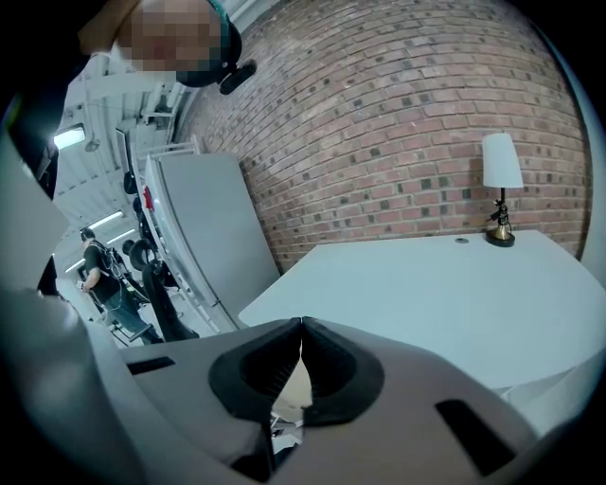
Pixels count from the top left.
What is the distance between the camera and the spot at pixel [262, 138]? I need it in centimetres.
74.4cm.
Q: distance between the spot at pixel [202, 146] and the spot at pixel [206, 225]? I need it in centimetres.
104.0cm.
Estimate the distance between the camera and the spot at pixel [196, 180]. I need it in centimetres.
61.9cm.
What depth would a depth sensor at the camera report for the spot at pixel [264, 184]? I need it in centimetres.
88.5cm.
